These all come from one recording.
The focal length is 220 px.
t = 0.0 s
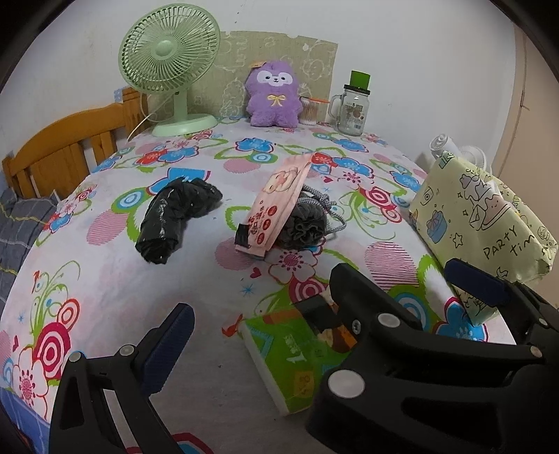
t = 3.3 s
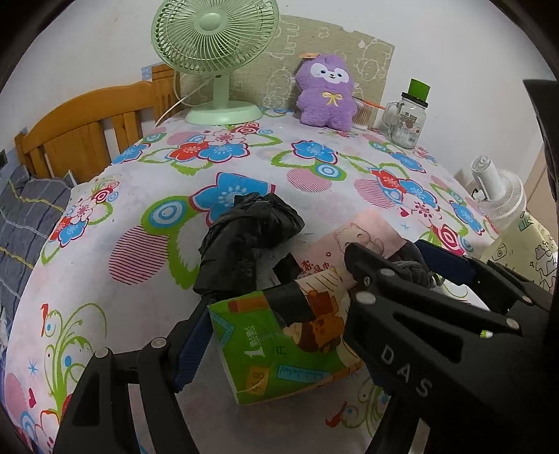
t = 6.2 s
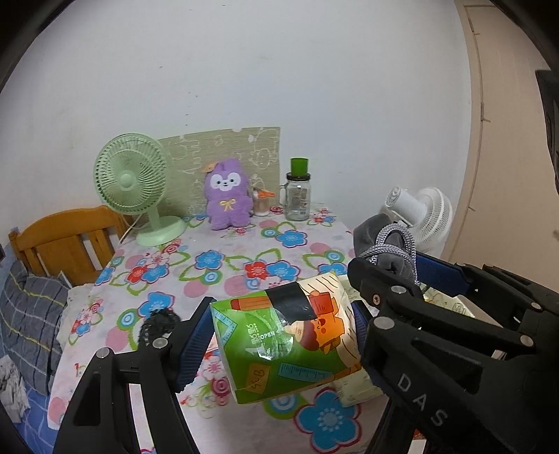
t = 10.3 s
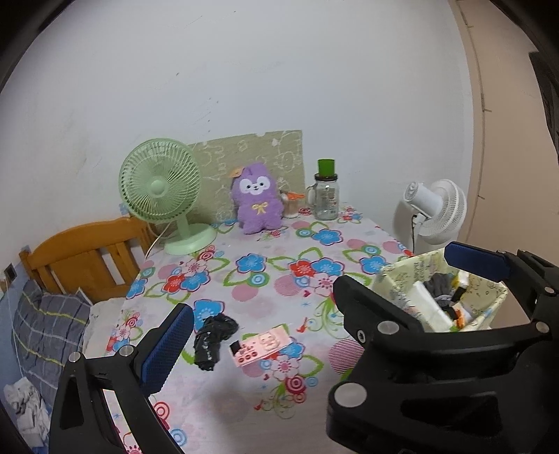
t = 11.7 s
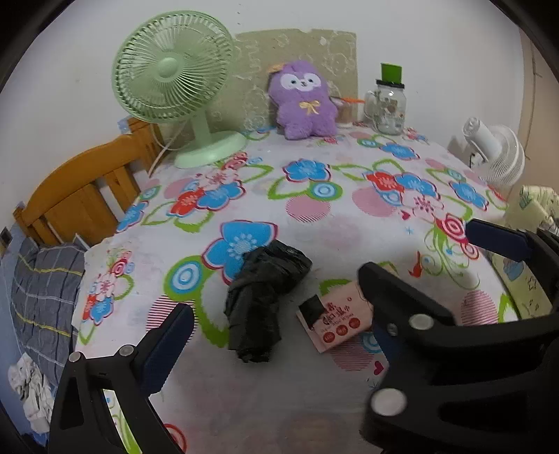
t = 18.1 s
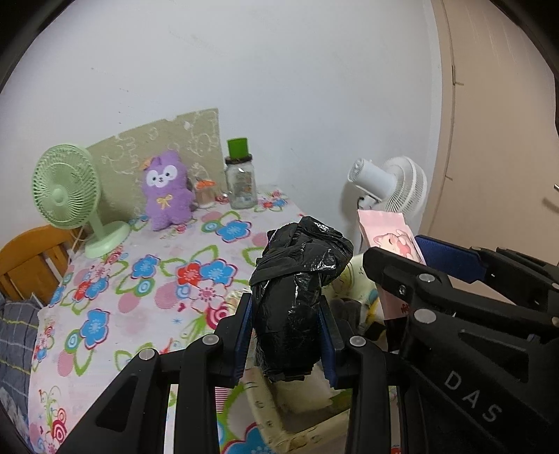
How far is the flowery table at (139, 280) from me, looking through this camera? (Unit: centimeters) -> 36.1
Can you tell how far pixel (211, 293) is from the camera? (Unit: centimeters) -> 33.4
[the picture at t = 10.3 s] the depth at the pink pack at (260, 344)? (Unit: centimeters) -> 29.8
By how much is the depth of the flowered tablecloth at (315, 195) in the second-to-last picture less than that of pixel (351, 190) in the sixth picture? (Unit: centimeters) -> 57.2
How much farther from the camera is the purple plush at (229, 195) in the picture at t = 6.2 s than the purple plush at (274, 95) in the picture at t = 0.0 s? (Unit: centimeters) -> 16.8
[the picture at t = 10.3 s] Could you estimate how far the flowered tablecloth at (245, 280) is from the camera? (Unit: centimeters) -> 45.0
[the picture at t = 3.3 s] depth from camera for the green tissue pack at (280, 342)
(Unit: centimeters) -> 9.3
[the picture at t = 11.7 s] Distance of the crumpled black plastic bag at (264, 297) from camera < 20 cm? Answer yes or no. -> yes
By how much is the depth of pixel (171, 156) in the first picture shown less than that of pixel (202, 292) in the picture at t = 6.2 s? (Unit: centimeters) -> 8.6
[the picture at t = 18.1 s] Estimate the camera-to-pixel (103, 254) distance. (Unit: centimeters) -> 43.3
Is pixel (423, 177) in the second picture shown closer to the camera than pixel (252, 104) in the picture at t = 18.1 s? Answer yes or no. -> yes
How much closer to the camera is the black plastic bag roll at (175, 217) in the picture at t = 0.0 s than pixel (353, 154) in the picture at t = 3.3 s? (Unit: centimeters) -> 16.7
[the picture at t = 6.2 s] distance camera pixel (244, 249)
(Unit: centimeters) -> 52.4
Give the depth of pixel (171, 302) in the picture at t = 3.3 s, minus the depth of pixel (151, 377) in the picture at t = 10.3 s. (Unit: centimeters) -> 6.5
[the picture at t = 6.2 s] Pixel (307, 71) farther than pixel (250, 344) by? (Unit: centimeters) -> 44.9
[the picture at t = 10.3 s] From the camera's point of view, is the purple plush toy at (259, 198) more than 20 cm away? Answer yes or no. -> yes
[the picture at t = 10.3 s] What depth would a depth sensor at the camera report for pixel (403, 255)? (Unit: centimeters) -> 46.7
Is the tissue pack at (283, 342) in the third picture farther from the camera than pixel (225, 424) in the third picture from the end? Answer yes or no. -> no
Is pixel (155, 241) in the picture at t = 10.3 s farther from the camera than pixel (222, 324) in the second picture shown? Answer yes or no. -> yes
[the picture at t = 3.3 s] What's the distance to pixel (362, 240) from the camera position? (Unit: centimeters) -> 14.0
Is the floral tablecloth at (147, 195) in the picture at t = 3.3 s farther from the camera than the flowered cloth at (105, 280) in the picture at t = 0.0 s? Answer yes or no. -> yes
